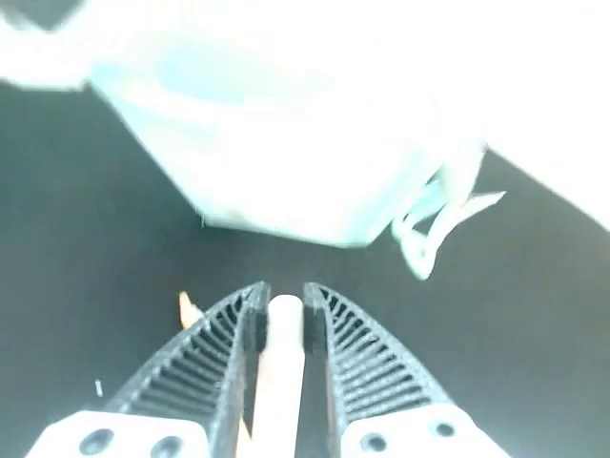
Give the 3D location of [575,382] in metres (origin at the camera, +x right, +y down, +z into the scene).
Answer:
(0.204, 0.120, 0.338)

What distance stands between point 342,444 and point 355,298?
0.847 feet

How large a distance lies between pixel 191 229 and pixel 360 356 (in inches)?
9.85

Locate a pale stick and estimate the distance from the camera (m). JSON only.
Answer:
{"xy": [278, 363], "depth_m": 0.133}

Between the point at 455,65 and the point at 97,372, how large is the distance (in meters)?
0.388

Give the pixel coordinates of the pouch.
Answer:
(287, 172)

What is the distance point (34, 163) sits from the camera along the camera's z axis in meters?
0.323

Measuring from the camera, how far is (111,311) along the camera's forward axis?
11.50 inches

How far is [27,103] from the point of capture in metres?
0.349

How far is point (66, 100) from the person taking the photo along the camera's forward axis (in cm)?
35.9

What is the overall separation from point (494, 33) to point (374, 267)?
22.7 centimetres

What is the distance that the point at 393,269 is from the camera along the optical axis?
351 mm

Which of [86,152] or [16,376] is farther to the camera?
[86,152]

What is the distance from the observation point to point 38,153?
12.92 inches

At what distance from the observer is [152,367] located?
9.5cm

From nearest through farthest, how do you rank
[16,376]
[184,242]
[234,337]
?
1. [234,337]
2. [16,376]
3. [184,242]

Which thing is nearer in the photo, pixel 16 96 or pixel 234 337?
pixel 234 337

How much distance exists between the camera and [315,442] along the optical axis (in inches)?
10.93

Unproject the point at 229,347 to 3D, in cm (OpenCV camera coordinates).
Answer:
(-2.1, 3.0, 10.8)
